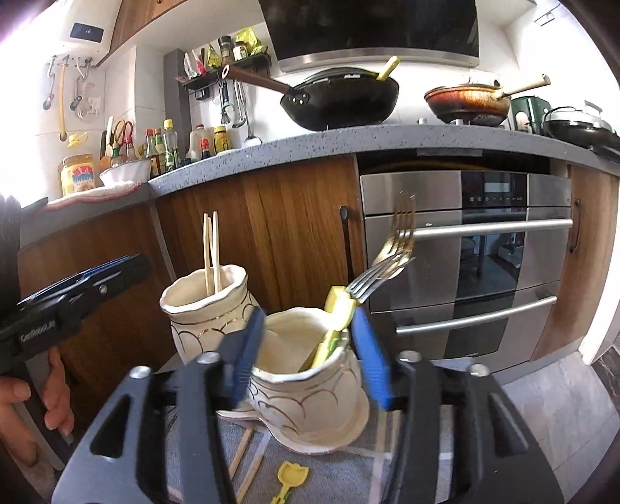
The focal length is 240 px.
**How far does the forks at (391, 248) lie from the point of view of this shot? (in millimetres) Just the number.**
156

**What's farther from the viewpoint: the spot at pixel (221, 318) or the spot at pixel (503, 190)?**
spot at pixel (503, 190)

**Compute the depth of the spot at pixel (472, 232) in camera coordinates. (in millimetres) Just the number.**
358

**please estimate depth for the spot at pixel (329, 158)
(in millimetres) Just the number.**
399

